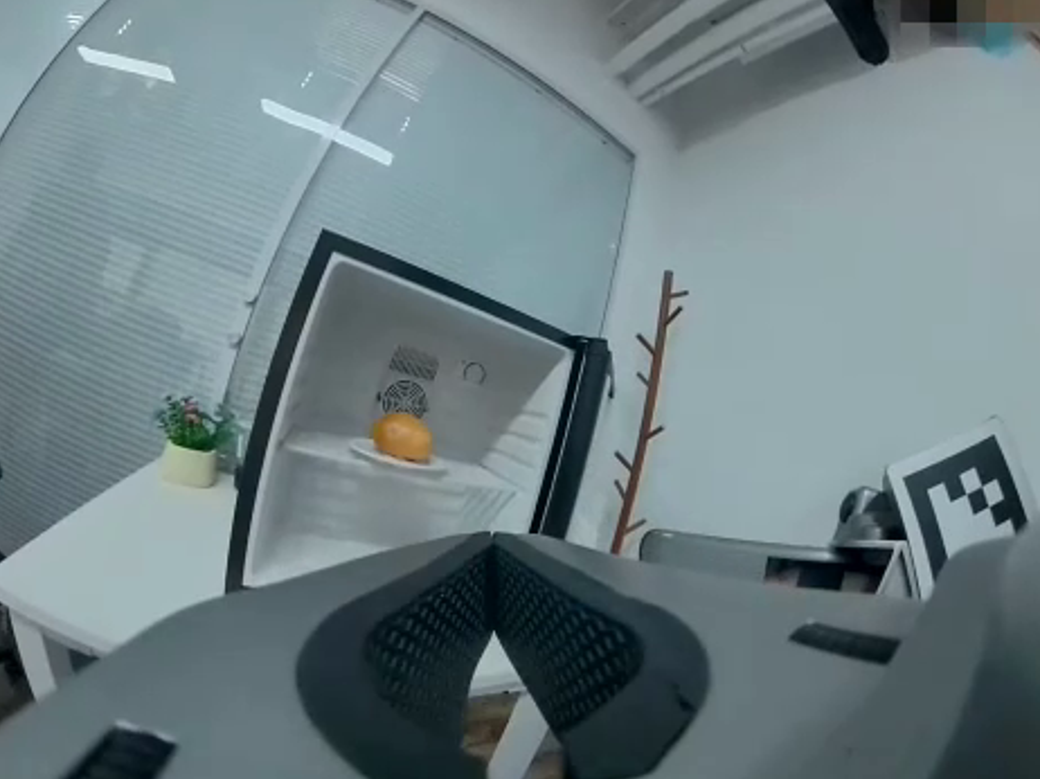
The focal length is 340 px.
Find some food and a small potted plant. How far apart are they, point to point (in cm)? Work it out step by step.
Food: at (397, 433), depth ~ 46.1 cm
Small potted plant: at (192, 431), depth ~ 55.2 cm
Gap across the image ~ 49.3 cm
Depth gap = 55.2 - 46.1 = 9.1 cm
Total distance = sqrt(gap across the image**2 + depth gap**2) = sqrt(49.3**2 + 9.1**2) = 50.1 cm
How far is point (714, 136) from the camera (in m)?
1.311
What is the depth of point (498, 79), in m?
1.035
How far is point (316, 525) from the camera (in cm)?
51.0
